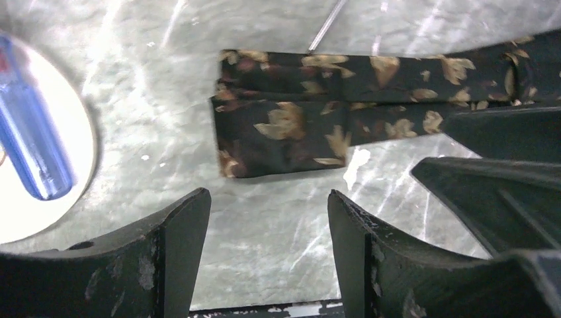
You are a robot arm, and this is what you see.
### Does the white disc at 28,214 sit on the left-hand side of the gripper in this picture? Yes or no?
yes

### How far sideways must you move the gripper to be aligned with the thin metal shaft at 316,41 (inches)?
right 1.2 in

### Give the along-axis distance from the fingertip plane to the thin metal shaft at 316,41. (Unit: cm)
10.2 cm

